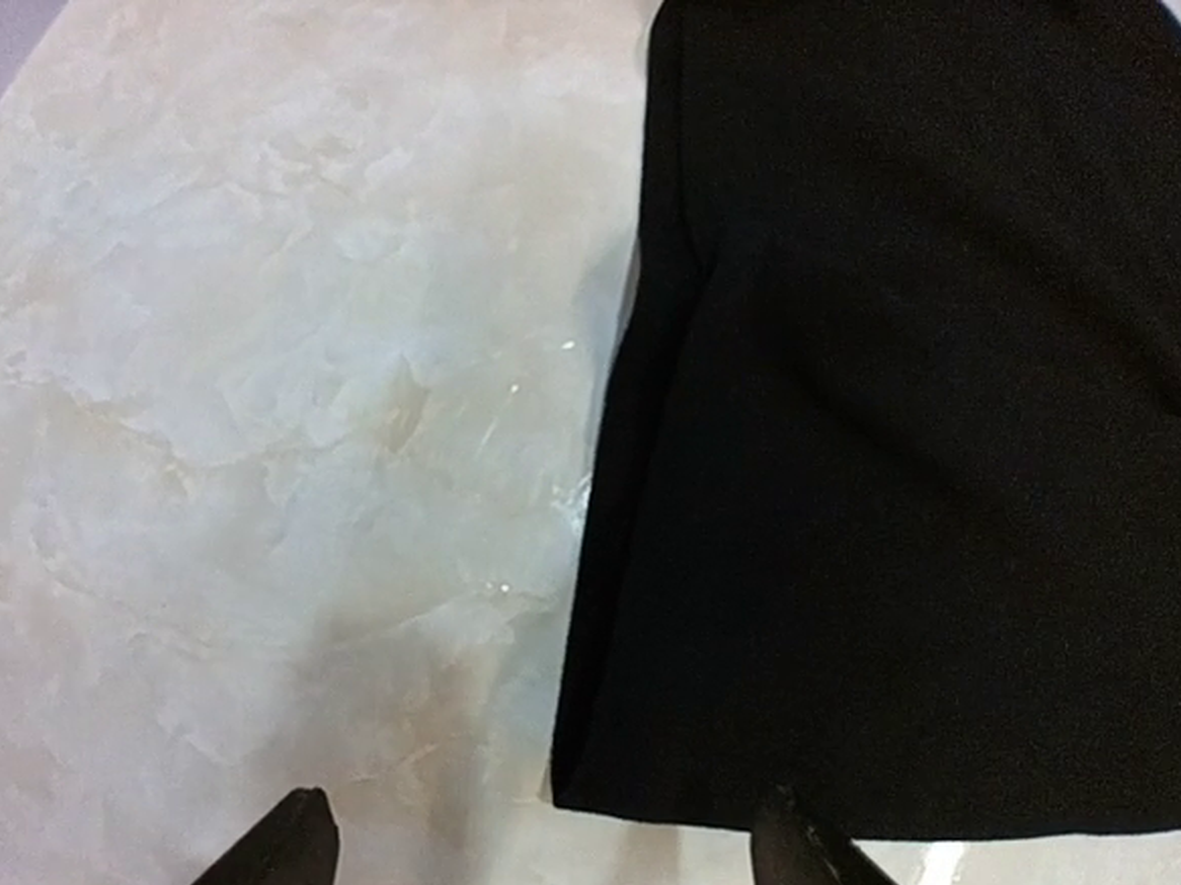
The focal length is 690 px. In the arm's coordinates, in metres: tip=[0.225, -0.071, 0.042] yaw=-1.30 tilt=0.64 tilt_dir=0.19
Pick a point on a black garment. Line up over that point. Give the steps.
Black garment: at (886, 576)
Spot straight below the gripper: (532, 772)
Error right in the image: about 0.078 m
Error up in the image: about 0.039 m
Image right, in the arm's axes = (cos(yaw), sin(yaw)) = (cos(-1.30), sin(-1.30)) = (0.267, -0.964)
Image up, in the arm's axes = (-sin(yaw), cos(yaw)) = (0.964, 0.267)
Move = error right * image right + error up * image up = 0.078 * (0.267, -0.964) + 0.039 * (0.964, 0.267) = (0.058, -0.065) m
Goal = tip + move = (0.225, -0.071) + (0.058, -0.065) = (0.283, -0.136) m
Distance to move = sqrt(0.058^2 + (-0.065)^2) = 0.087 m
Lined up already (within 0.02 m)? 0.087 >= 0.02, so no
